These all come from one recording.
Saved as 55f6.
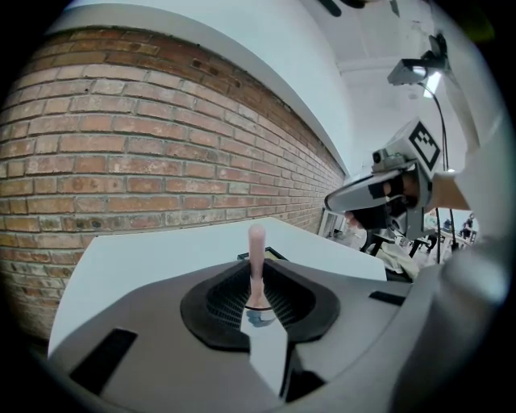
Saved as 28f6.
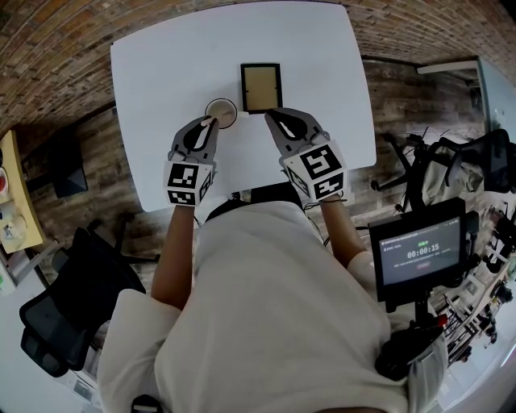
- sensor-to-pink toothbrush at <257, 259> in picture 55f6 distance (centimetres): 10
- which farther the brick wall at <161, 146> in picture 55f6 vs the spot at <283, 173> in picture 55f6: spot at <283, 173> in picture 55f6
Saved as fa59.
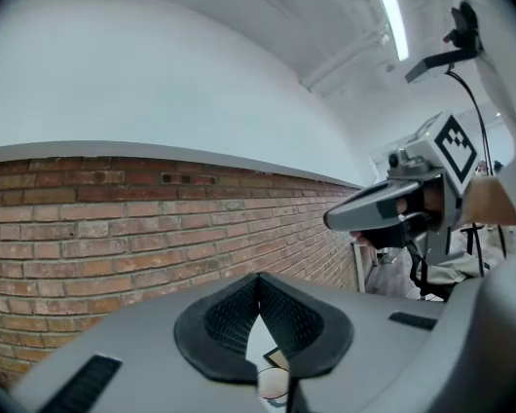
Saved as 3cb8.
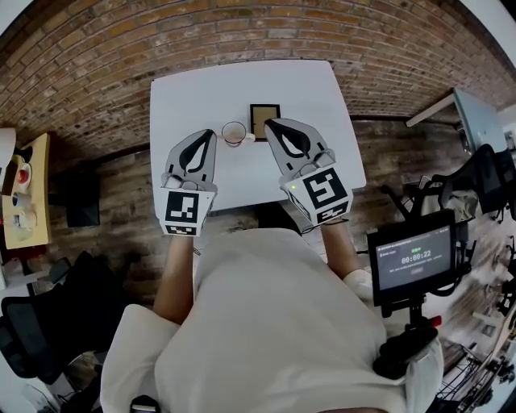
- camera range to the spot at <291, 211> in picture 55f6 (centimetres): 91
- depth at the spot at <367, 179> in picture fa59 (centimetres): 248
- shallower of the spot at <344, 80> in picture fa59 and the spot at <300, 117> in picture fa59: spot at <300, 117> in picture fa59
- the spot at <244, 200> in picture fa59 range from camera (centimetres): 70
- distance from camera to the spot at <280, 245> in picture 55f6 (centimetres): 40
